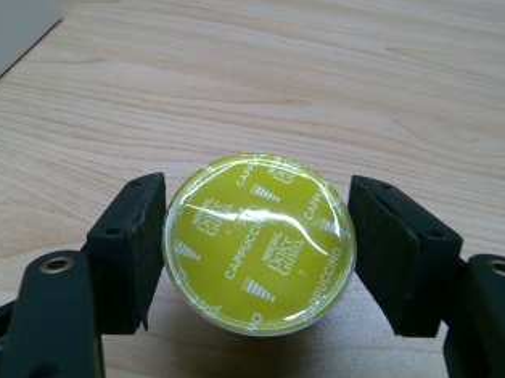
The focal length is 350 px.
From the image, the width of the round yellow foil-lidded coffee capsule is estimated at 4.9 centimeters.
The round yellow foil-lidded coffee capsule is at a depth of 8.9 centimeters.
